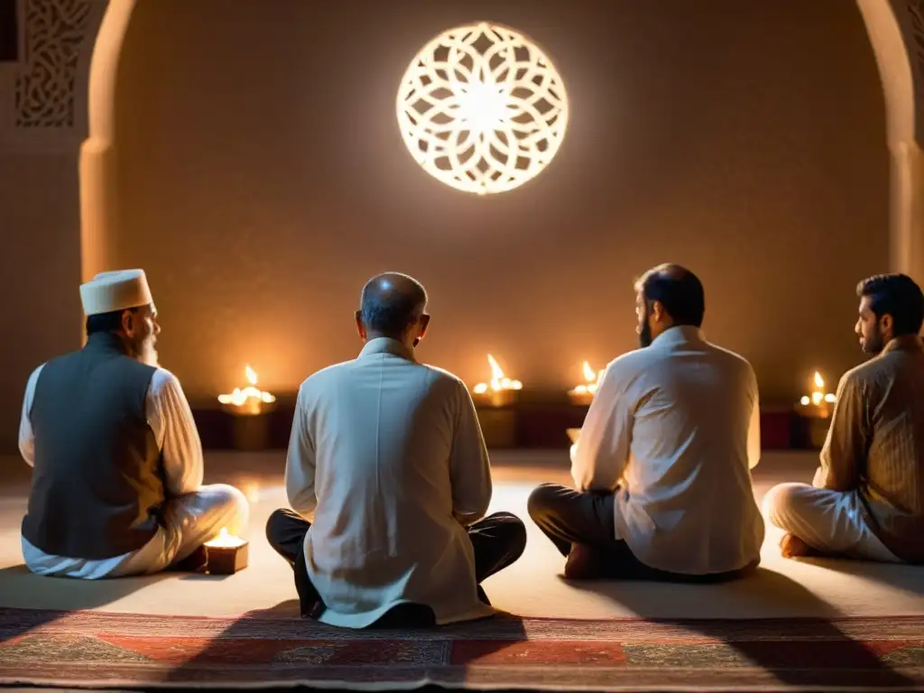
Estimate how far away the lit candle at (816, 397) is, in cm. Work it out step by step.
Edge pixels: (820, 372), (800, 413)
True size ≈ 26.6 cm
Size in the image = √((820 − 800)² + (413 − 372)²) = 46 px
Focal length ≈ 1150 px
Distance from the camera = focal length × true size ÷ size in the image = 1150 × 26.6 ÷ 46 = 665.0 cm
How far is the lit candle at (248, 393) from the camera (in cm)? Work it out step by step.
Edge pixels: (253, 369), (220, 403)
True size ≈ 28.1 cm
Size in the image = √((253 − 220)² + (403 − 369)²) = 47 px
Distance from the camera = focal length × true size ÷ size in the image = 1150 × 28.1 ÷ 47 = 687.6 cm
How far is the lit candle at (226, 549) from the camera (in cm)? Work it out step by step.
Edge pixels: (225, 529), (225, 575)
True size ≈ 14.9 cm
Size in the image = 575 − 529 = 46 px
Distance from the camera = focal length × true size ÷ size in the image = 1150 × 14.9 ÷ 46 = 372.5 cm
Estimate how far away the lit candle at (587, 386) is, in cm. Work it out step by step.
Edge pixels: (593, 368), (575, 404)
True size ≈ 23.9 cm
Size in the image = √((593 − 575)² + (404 − 368)²) = 40 px
Distance from the camera = focal length × true size ÷ size in the image = 1150 × 23.9 ÷ 40 = 687.1 cm
